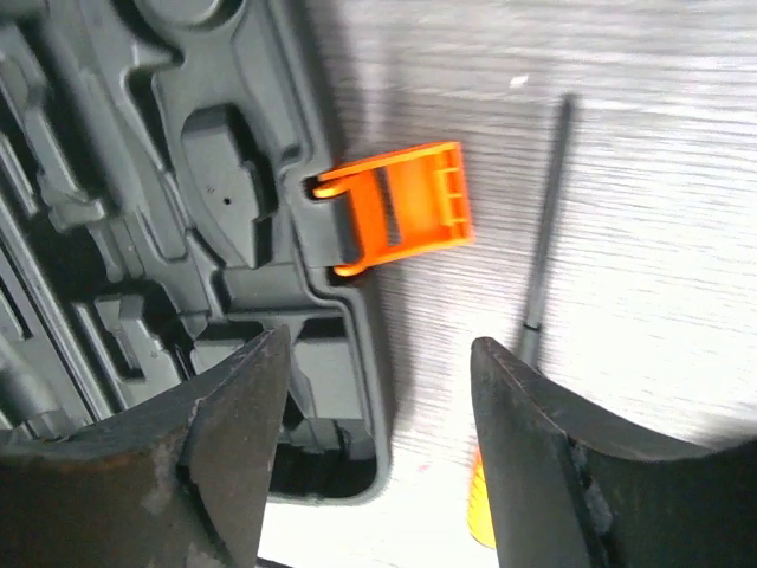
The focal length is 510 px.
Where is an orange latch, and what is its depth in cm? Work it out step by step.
Pixel: (406, 212)
Edges: (382, 154), (411, 256)
Size in pixels = √((411 - 382)² + (256 - 154)²) = 106 px
Physical size ≈ 3.7 cm
Distance = focal length × physical size / size in pixels = 510 × 3.7 / 106 = 17.8 cm
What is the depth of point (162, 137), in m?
0.197
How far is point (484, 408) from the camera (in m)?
0.128
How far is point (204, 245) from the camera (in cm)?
21.5
